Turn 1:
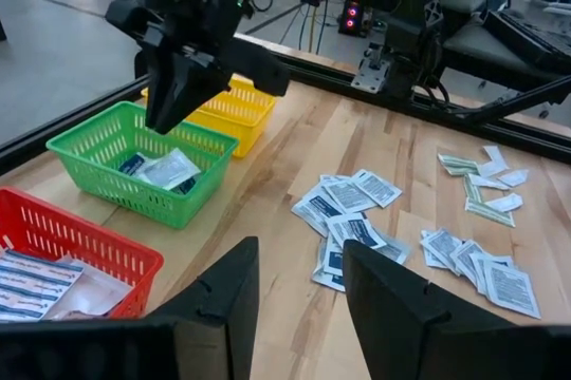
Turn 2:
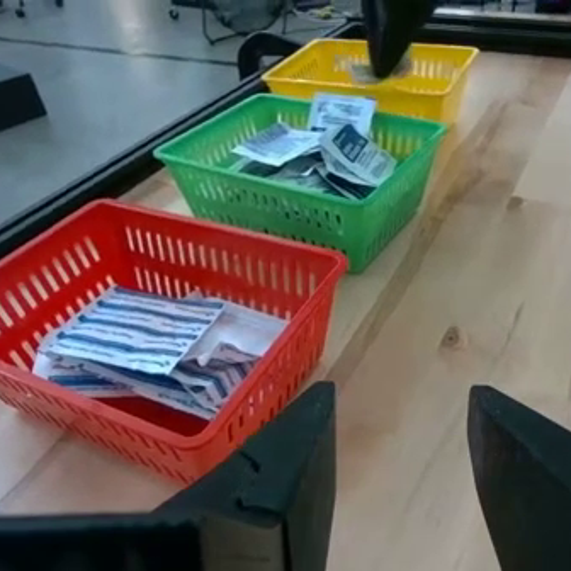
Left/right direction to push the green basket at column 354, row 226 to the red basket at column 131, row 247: left.
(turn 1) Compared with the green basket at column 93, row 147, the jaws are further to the right in the image.
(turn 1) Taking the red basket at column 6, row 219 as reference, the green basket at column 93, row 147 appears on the right side in the photo.
